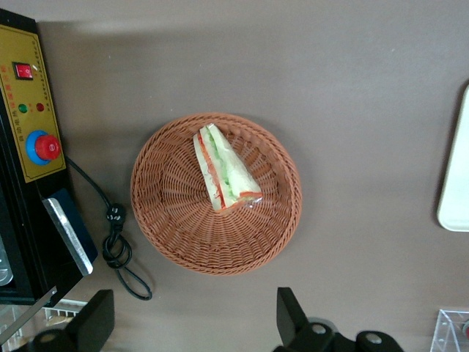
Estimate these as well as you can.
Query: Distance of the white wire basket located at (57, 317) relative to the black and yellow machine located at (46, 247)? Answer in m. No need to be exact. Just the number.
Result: 0.28
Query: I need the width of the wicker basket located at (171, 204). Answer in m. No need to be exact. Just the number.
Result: 0.29
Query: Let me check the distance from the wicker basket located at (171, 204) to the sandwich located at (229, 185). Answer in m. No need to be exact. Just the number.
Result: 0.18
